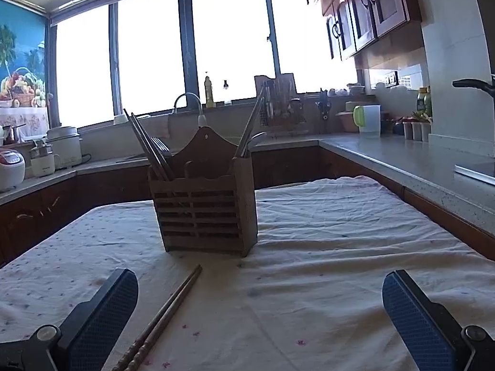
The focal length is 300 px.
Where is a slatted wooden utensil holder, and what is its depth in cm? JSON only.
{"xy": [205, 210], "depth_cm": 41.2}
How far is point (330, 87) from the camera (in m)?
2.101
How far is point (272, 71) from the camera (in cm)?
213.3
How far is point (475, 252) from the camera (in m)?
0.303
